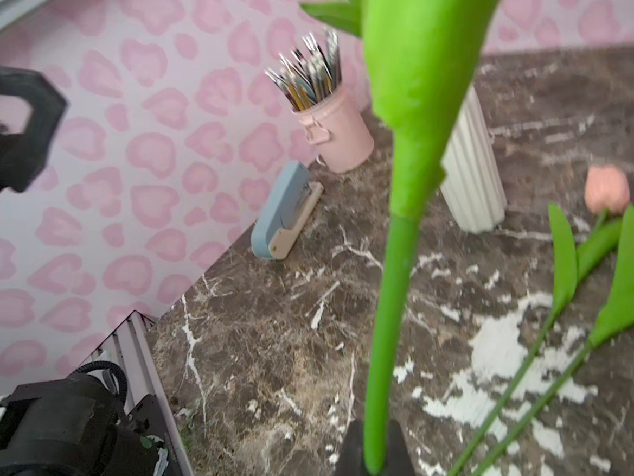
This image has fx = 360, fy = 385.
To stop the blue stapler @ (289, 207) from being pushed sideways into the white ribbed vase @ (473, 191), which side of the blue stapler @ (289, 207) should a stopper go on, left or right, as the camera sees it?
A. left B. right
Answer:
B. right
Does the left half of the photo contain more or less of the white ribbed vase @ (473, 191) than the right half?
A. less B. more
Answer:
A. less
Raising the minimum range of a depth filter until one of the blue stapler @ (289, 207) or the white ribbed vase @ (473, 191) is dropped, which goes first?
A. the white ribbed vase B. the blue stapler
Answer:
A. the white ribbed vase
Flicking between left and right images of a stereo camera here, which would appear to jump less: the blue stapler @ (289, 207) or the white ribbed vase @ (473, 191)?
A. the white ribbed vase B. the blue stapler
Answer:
B. the blue stapler
